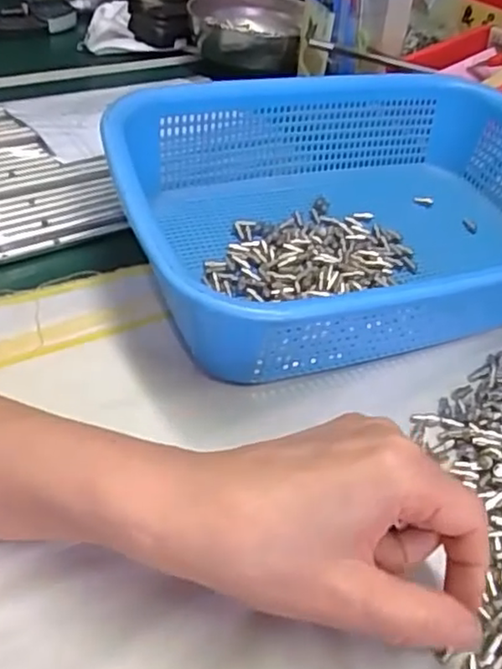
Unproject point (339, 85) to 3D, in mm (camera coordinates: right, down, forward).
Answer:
(60, -169, 430)

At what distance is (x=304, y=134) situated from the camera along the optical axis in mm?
445

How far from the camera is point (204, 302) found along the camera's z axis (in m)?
0.272

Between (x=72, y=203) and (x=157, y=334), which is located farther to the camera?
(x=72, y=203)

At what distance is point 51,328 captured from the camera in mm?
353

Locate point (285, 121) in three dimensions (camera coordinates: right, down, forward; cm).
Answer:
(2.3, -14.4, 43.3)

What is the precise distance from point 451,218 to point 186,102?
0.196 m

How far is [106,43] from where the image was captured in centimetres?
62.6

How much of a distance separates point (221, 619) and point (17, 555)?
0.266ft

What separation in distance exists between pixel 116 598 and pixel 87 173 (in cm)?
27.4

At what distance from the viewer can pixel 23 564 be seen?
0.264m

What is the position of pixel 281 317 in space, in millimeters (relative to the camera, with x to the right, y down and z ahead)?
(13, -7, 269)

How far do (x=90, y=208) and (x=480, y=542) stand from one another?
299 millimetres

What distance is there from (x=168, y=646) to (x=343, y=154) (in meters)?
0.341

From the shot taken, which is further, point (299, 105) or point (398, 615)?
point (299, 105)

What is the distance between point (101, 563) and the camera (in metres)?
0.263

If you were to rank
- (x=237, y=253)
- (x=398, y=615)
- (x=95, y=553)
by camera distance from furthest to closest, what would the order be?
1. (x=237, y=253)
2. (x=95, y=553)
3. (x=398, y=615)

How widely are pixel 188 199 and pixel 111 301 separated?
0.101 m

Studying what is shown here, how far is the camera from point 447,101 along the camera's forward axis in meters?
0.458

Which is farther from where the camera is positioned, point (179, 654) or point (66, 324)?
point (66, 324)

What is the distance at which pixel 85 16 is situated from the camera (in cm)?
70.4

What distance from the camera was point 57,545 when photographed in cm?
26.7

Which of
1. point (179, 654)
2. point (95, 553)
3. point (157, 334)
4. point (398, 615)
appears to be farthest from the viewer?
point (157, 334)
